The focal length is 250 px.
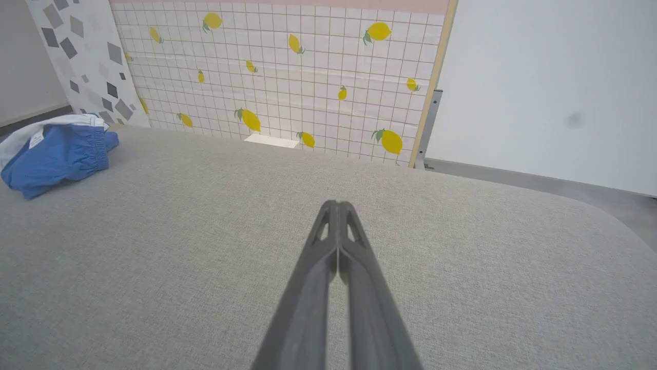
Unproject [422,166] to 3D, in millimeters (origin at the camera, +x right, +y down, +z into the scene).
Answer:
(391, -73, 1052)

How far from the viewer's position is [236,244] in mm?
290

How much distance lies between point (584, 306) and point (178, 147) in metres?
0.64

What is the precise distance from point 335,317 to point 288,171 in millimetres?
259

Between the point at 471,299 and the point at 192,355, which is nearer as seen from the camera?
the point at 192,355

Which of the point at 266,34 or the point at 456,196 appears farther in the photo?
the point at 266,34

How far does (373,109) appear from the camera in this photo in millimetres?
908

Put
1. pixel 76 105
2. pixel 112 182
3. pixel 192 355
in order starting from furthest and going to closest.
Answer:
pixel 76 105
pixel 112 182
pixel 192 355

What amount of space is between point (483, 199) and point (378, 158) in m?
0.60

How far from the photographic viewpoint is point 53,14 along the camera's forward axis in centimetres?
102.3

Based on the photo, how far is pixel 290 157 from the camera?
0.48 m

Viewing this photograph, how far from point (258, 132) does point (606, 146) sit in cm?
136.0

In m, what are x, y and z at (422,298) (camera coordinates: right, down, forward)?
(0.092, 0.112, 0.246)

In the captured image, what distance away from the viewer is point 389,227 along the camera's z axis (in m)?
0.33

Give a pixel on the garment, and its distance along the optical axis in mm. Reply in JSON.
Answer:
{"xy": [57, 156], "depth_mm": 350}

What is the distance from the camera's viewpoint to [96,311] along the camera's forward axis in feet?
0.74

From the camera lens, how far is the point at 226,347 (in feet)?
0.69

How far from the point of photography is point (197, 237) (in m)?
0.30
